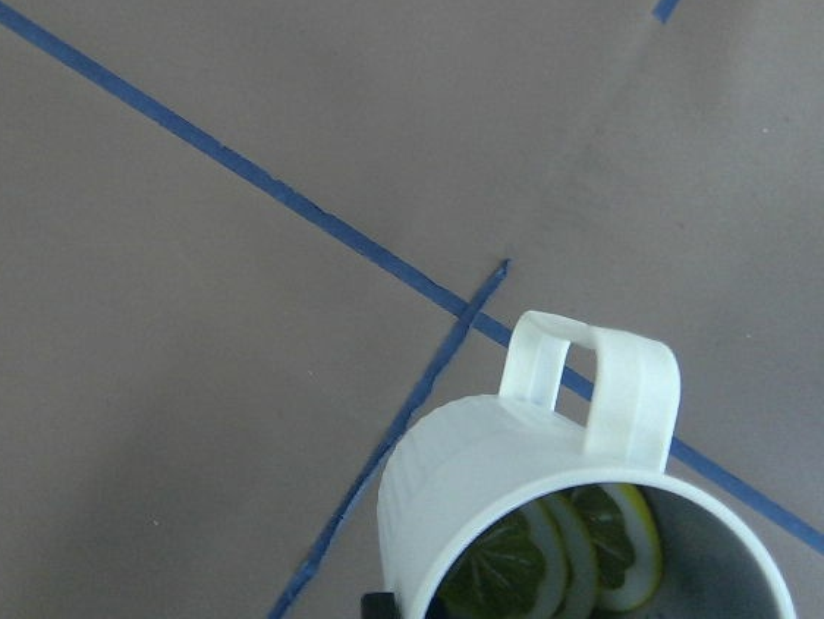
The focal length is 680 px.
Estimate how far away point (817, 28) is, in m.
0.399
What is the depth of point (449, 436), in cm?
18.1
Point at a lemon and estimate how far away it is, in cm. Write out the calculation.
Pixel: (613, 509)
Opposite edges: (597, 550), (658, 535)
Apparent size = sqrt((658 - 597)^2 + (550 - 535)^2) = 63 px
True size: about 1.6 cm
Depth = focal length * true size / apparent size = 680 * 1.6 / 63 = 17.3 cm
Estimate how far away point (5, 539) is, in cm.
36.1
